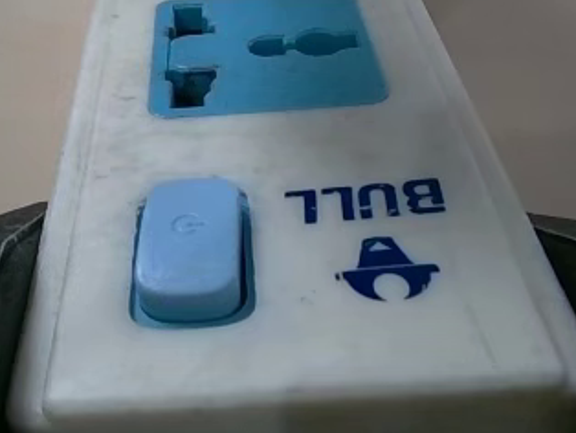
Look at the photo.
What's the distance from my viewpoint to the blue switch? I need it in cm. 7 cm.
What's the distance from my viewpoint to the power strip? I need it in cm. 7 cm.
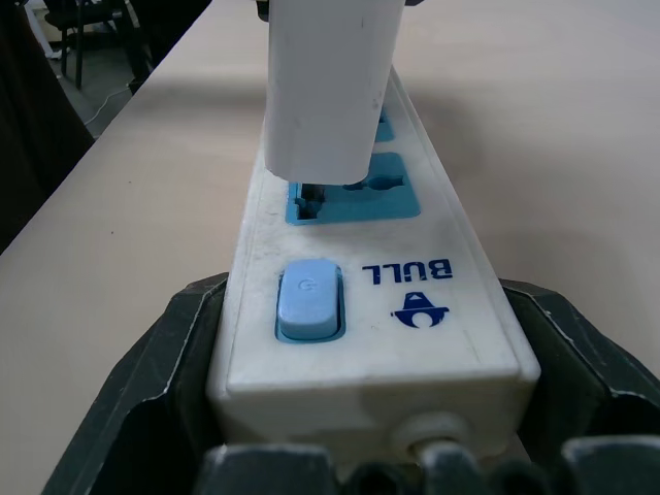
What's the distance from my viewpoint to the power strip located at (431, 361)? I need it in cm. 6 cm.
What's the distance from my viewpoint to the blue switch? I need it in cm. 7 cm.
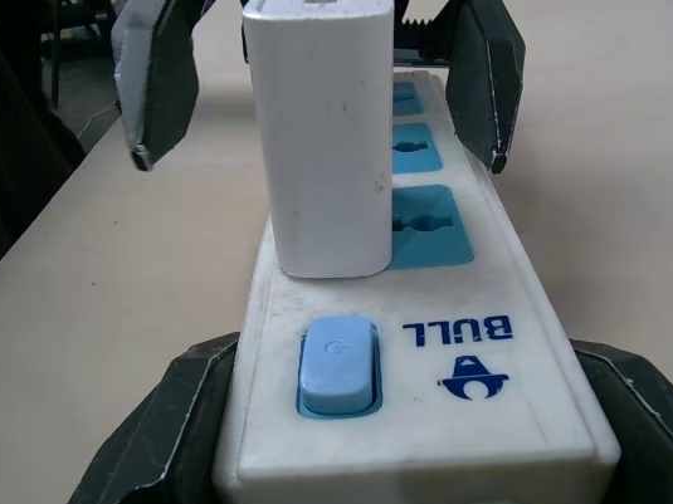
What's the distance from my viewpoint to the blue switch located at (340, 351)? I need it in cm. 7 cm.
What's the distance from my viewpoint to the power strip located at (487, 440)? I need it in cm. 7 cm.
